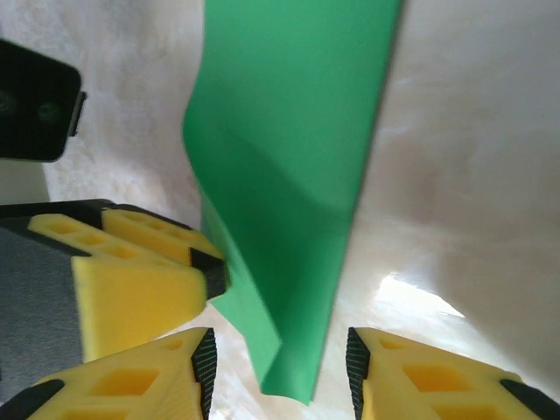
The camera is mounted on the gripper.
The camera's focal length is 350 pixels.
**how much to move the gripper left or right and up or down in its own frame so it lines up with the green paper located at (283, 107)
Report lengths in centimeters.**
0.1 cm to the right, then 5.2 cm up

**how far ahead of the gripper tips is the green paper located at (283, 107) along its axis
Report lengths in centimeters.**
6.3 cm

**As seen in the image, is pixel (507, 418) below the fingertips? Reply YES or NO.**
YES

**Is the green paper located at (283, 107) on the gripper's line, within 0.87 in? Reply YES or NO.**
NO

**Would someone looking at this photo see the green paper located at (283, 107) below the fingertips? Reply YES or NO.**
NO

